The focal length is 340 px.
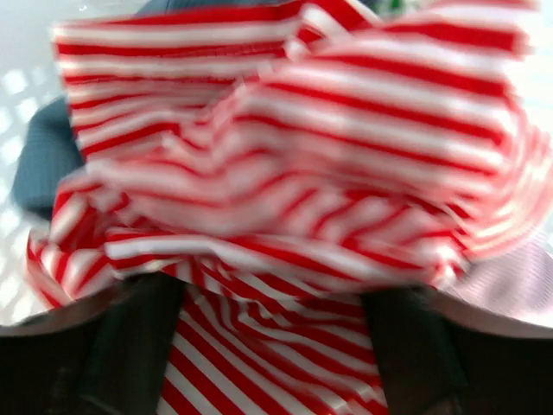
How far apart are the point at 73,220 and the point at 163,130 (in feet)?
0.118

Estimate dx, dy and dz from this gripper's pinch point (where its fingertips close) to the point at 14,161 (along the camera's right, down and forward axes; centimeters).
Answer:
(-12.8, -4.4, 1.5)

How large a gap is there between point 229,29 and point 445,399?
10.4 cm

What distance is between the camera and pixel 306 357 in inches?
4.37

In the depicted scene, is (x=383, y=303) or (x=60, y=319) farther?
(x=383, y=303)

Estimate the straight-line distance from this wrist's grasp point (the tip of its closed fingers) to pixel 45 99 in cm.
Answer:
12.8

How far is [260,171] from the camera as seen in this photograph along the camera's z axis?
0.270ft

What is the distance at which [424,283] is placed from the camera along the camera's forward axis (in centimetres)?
8.7

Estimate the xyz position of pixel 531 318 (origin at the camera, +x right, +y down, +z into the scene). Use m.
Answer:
(0.097, 0.041, 0.128)

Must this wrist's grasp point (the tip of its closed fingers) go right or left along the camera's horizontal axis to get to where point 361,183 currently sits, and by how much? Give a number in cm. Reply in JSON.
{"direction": "right", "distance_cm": 2.3}

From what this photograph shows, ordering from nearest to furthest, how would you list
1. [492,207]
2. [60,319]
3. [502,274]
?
1. [60,319]
2. [492,207]
3. [502,274]

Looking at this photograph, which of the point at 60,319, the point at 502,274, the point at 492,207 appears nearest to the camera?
the point at 60,319

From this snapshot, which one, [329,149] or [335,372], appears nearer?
[329,149]

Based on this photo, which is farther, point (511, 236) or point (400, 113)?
point (511, 236)

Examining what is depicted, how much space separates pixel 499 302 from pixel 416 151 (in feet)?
0.276

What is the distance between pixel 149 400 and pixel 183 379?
12 mm

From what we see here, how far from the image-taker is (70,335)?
0.208 ft

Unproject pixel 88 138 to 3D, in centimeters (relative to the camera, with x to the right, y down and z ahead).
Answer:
(-5.6, -2.1, 9.9)

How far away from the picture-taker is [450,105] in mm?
77

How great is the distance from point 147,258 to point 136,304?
0.049 ft

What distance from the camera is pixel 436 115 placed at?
0.254ft

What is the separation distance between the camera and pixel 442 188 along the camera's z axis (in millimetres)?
83

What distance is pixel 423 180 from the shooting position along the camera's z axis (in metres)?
0.082

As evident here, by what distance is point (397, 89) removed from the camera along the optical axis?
3.01 inches

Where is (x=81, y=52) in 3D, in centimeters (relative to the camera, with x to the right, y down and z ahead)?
(-5.5, -4.4, 9.3)

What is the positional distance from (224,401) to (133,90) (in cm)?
10.1

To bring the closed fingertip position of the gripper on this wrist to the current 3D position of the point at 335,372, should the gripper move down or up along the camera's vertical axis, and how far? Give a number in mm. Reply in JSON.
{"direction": "down", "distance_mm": 34}
